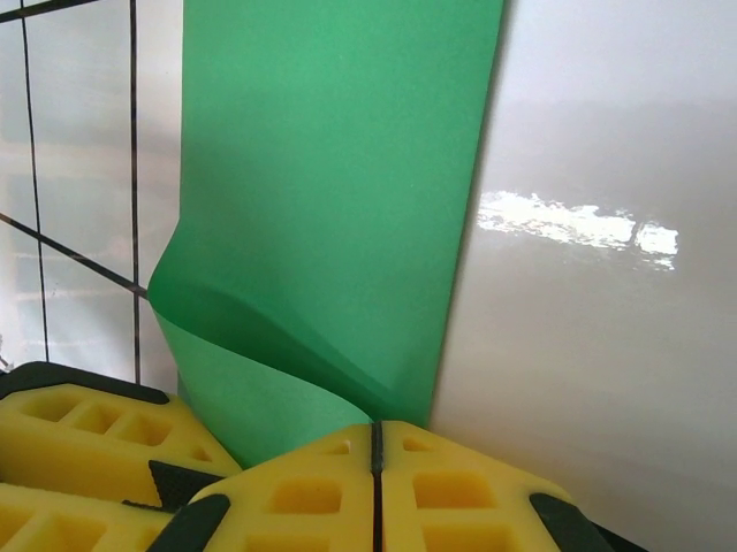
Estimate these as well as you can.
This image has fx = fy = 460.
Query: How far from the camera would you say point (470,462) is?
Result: 0.071 metres.
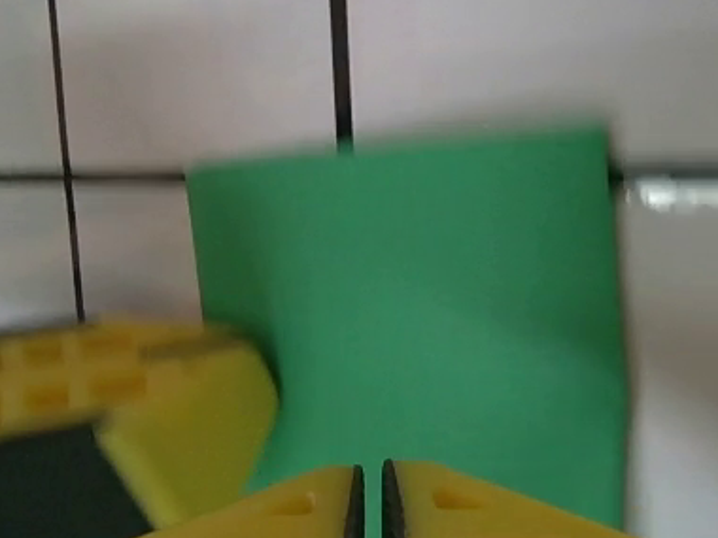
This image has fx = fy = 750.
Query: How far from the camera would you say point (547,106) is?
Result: 0.106 metres.
